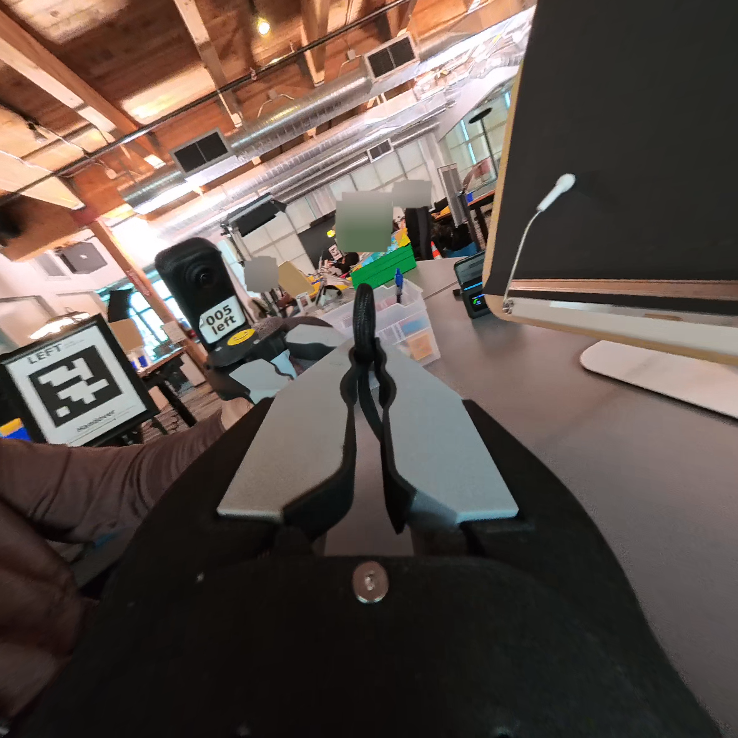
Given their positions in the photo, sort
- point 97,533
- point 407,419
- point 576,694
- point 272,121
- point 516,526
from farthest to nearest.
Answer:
point 272,121 → point 97,533 → point 407,419 → point 516,526 → point 576,694

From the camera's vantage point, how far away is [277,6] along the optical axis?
3.226 meters

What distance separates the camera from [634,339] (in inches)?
6.28

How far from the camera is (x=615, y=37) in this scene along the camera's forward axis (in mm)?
185

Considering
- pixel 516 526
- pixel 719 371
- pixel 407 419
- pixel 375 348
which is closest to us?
pixel 516 526

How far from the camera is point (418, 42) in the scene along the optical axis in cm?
399.0

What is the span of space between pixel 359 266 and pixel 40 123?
4.316 metres

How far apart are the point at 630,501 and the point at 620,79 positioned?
244mm

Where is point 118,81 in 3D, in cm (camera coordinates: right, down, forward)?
(-254.4, -292.3, 314.6)

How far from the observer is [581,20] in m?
0.208

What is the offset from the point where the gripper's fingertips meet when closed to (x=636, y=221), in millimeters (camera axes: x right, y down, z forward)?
(149, -68, 19)

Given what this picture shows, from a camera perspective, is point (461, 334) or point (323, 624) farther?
point (461, 334)

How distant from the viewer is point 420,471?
0.239ft

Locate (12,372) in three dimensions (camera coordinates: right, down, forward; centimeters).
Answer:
(-83.5, 0.9, 72.6)

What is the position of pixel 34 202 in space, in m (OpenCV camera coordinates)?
(-4.441, -2.204, 4.105)

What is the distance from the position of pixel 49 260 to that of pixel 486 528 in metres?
7.219

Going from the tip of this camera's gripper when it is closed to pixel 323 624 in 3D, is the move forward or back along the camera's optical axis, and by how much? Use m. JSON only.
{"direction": "back", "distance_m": 0.108}

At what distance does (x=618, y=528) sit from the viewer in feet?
0.543

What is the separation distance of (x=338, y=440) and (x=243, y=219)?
6.066ft

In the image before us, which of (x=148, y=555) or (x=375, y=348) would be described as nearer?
(x=148, y=555)

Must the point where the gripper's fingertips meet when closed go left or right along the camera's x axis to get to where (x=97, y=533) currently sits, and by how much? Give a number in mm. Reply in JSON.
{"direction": "left", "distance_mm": 342}

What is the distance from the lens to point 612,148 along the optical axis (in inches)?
7.26

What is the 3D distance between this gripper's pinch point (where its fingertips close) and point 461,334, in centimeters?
36.6

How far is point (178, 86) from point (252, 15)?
113.7 centimetres

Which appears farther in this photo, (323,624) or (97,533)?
(97,533)

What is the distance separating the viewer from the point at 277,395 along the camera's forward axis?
9.6 cm

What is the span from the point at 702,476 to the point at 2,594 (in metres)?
0.581
